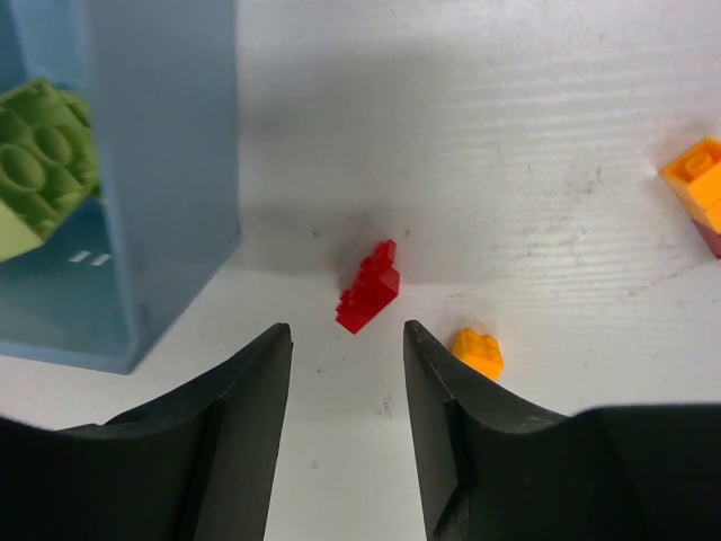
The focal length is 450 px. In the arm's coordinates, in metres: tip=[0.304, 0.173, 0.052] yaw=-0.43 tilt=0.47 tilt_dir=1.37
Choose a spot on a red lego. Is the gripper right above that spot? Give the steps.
Red lego: at (376, 284)
Going straight down, the gripper lands at: (352, 312)
Offset right in the image ≈ 0.008 m
Offset up in the image ≈ 0.013 m
Image right, in the arm's axes = (cos(yaw), sin(yaw)) = (cos(-0.43), sin(-0.43)) = (0.909, -0.417)
Image up, in the arm's axes = (-sin(yaw), cos(yaw)) = (0.417, 0.909)
Move = offset right × image right + offset up × image up = 0.008 × (0.909, -0.417) + 0.013 × (0.417, 0.909) = (0.013, 0.008) m
Goal = tip + move = (0.304, 0.173) + (0.013, 0.008) = (0.317, 0.181) m
Length of the move = √(0.013² + 0.008²) = 0.015 m
Lined up (within 0.02 m)? 0.015 < 0.02, so yes
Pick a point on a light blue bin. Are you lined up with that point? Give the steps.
Light blue bin: at (151, 62)
Going straight down, the gripper lands at: (352, 312)
Offset right in the image ≈ -0.034 m
Offset up in the image ≈ 0.082 m
Image right, in the arm's axes = (cos(yaw), sin(yaw)) = (cos(-0.43), sin(-0.43)) = (0.909, -0.417)
Image up, in the arm's axes = (-sin(yaw), cos(yaw)) = (0.417, 0.909)
Move = offset right × image right + offset up × image up = -0.034 × (0.909, -0.417) + 0.082 × (0.417, 0.909) = (0.003, 0.089) m
Goal = tip + move = (0.304, 0.173) + (0.003, 0.089) = (0.307, 0.262) m
Length of the move = √(0.003² + 0.089²) = 0.089 m
Lined up (within 0.02 m)? 0.089 ≥ 0.02, so no
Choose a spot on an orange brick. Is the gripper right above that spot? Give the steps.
Orange brick: at (479, 352)
Going straight down, the gripper lands at: (352, 312)
Offset right in the image ≈ 0.047 m
Offset up in the image ≈ -0.018 m
Image right, in the arm's axes = (cos(yaw), sin(yaw)) = (cos(-0.43), sin(-0.43)) = (0.909, -0.417)
Image up, in the arm's axes = (-sin(yaw), cos(yaw)) = (0.417, 0.909)
Move = offset right × image right + offset up × image up = 0.047 × (0.909, -0.417) + (-0.018) × (0.417, 0.909) = (0.035, -0.036) m
Goal = tip + move = (0.304, 0.173) + (0.035, -0.036) = (0.339, 0.137) m
Length of the move = √(0.035² + (-0.036)²) = 0.050 m
Lined up (within 0.02 m)? 0.050 ≥ 0.02, so no
